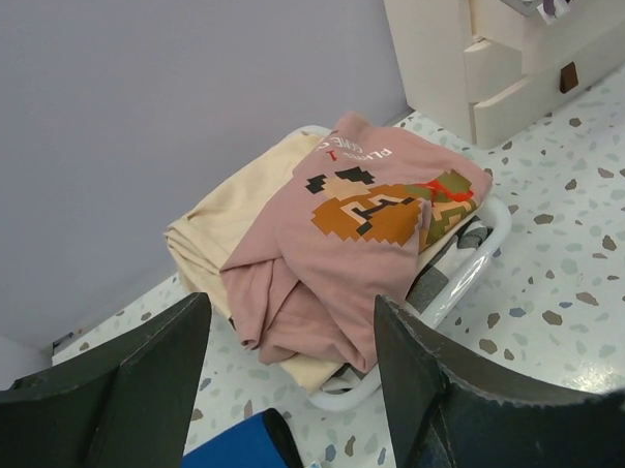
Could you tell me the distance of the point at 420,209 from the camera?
0.352 m

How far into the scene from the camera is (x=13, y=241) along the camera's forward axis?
0.559 m

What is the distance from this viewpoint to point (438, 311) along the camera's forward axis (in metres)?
0.353

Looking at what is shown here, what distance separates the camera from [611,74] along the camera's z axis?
57.9cm

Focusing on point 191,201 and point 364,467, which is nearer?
point 364,467

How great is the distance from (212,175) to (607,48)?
1.945 feet

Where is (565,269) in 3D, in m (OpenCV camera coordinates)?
(0.277, 0.039, 0.437)

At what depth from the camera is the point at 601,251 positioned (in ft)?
1.422

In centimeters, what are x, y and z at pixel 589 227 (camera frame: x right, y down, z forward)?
(31.5, -0.7, 45.5)

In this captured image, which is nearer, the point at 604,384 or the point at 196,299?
the point at 196,299

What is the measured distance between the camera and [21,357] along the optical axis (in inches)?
25.13

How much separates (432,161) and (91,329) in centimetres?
59.9

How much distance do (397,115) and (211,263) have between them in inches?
17.64

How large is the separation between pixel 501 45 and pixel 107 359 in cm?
54.2

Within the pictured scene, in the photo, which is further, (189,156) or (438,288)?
(189,156)

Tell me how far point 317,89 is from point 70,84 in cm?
33.4

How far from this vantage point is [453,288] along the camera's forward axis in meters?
0.357

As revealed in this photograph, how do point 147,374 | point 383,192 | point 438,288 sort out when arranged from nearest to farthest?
point 147,374
point 438,288
point 383,192

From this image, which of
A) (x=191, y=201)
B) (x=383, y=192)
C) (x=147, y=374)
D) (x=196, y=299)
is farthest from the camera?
(x=191, y=201)

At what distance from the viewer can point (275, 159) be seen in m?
0.559

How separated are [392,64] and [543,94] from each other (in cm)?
23.2

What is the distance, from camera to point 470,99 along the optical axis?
1.747ft

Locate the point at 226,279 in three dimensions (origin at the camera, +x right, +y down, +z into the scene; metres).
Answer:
(-0.089, 0.047, 0.416)
